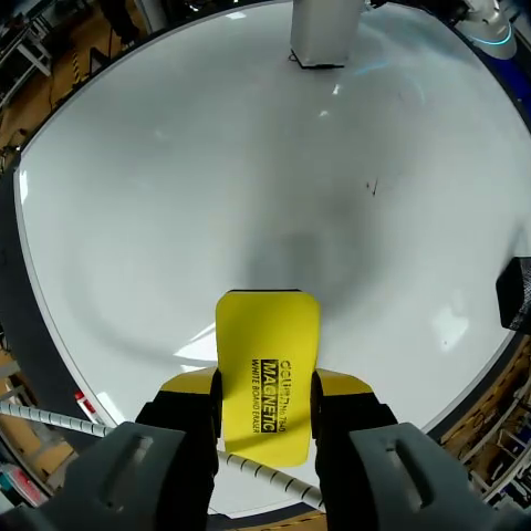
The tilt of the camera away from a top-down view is 1°.
